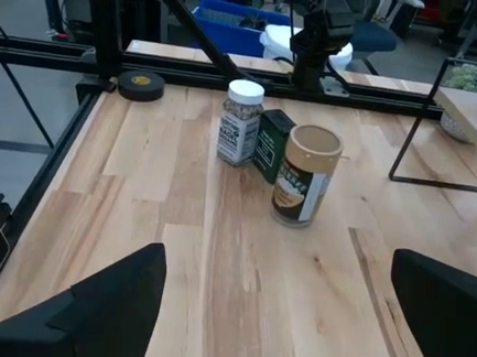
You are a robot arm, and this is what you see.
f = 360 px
To touch the tan cylinder at pixel [315, 144] and then the white-lidded jar at pixel [239, 125], should the gripper travel to the right or left? -> left
After rotating the image a quarter turn to the right, would the white-lidded jar at pixel [239, 125] sit above or below the tan cylinder at pixel [315, 144]? -> above
